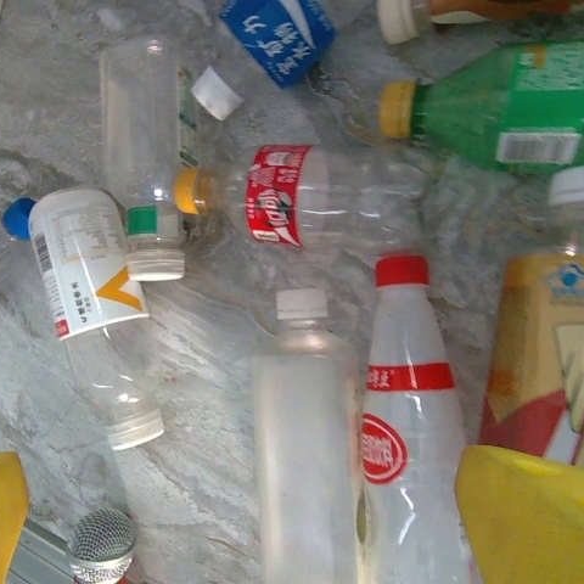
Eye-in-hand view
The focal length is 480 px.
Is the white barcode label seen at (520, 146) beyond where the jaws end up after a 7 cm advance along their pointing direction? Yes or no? yes
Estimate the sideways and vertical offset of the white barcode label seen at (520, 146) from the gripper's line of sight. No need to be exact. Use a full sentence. For the TCP to aim directly at the white barcode label seen at (520, 146), the required in-plane correction is 13 cm right and 4 cm up.
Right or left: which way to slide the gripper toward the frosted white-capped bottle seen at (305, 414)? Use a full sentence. From the hand's current position, the frosted white-capped bottle seen at (305, 414) is to the right.
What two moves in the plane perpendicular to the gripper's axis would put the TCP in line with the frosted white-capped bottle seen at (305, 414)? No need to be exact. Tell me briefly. Move 4 cm right and 10 cm down.
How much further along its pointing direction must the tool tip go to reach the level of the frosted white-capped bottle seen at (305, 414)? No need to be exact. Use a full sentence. The gripper's remaining advance to be level with the frosted white-capped bottle seen at (305, 414) is 14 cm.
